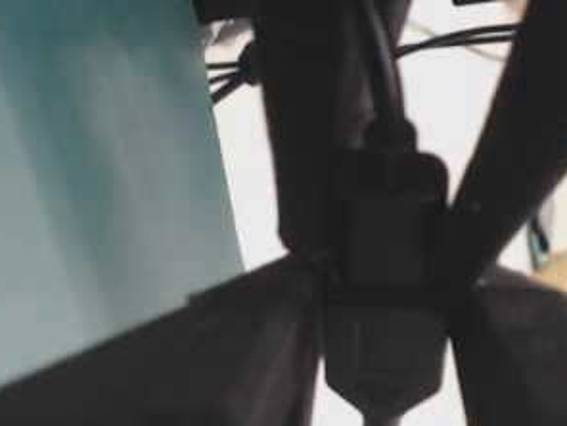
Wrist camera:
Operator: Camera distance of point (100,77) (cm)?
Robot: 41.7
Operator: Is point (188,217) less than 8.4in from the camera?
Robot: Nope.
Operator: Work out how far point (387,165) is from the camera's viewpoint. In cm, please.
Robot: 15.2
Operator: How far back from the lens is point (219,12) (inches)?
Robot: 17.7
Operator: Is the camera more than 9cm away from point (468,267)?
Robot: Yep.
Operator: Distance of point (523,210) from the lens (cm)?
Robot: 12.1
